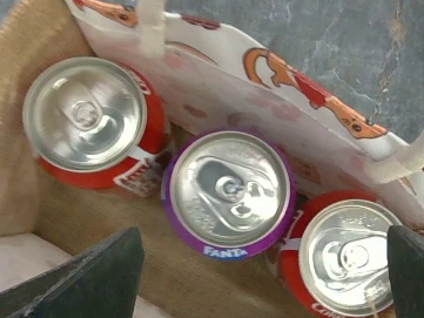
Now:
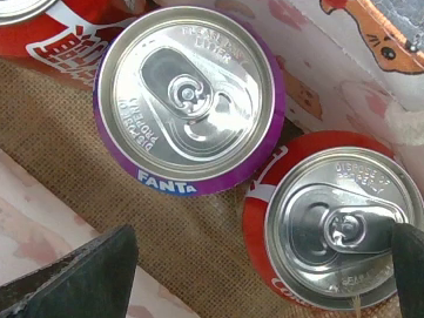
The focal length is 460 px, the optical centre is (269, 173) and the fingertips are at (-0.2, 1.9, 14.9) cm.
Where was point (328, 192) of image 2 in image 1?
[337, 234]
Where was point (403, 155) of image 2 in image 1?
[381, 193]
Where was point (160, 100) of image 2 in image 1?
[212, 195]
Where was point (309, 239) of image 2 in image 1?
[331, 270]
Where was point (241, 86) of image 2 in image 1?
[263, 175]
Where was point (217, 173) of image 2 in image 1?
[260, 237]
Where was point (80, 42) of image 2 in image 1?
[146, 168]
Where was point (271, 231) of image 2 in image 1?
[305, 270]
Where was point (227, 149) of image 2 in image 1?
[263, 220]
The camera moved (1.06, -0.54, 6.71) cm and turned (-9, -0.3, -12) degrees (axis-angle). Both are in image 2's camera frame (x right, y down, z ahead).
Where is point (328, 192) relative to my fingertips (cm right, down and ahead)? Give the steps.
Same point in image 1: (337, 234)
Lens distortion: small
Corrected for the turn = (337, 234) rotated by (9, 0.3, 12) degrees = (332, 175)
Parallax in y = 175 - 192 = -17 px
Pixels from centre = 175 - 173 = 2 px
Depth = (focal length · move down - pixels from centre · move ahead) / parallax = (460 · (-0.54) - 2 · 6.71) / (-17) = (-248.4 - 13.42) / (-17) = -261.82 / (-17) = 15.4 cm
Right of the camera = (x - centre x) · depth / focal length = (328 - 269) · 15.4 / 460 = 2.0 cm
Down from the camera = (y - centre y) · depth / focal length = (192 - 173) · 15.4 / 460 = 0.6 cm
From the fingertips = (right, down, depth) - fingertips = (2.0, 0.6, 15.4) - (-0.2, 1.9, 14.9) = (2.2, -1.3, 0.5) cm
If I closed now, would that point be between the fingertips? maybe
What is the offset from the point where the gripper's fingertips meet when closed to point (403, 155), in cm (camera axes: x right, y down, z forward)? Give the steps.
Same point in image 1: (381, 193)
Lens distortion: small
Corrected for the turn = (381, 193) rotated by (9, 0.3, 12) degrees = (385, 144)
Parallax in x = 385 - 403 = -18 px
Pixels from centre = 385 - 269 = 116 px
Depth = (focal length · move right - pixels from centre · move ahead) / parallax = (460 · 1.06 - 116 · 6.71) / (-18) = (487.6 - 778.36) / (-18) = -290.76 / (-18) = 16.2 cm
Right of the camera = (x - centre x) · depth / focal length = (403 - 269) · 16.2 / 460 = 4.7 cm
Down from the camera = (y - centre y) · depth / focal length = (155 - 173) · 16.2 / 460 = -0.6 cm
From the fingertips = (right, down, depth) - fingertips = (4.7, -0.6, 16.2) - (-0.2, 1.9, 14.9) = (4.9, -2.5, 1.3) cm
If I closed now, would that point be between the fingertips? no
